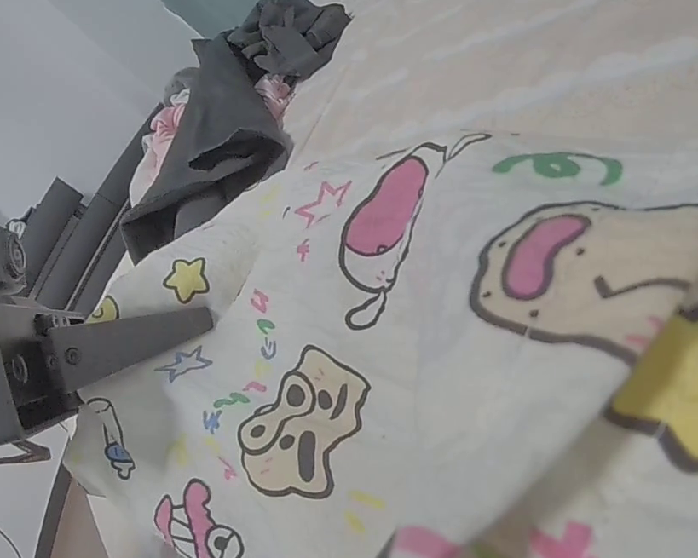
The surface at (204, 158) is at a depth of 473 mm.
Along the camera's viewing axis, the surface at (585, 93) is 165 mm out.
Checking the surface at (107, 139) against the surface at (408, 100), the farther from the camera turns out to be the surface at (107, 139).
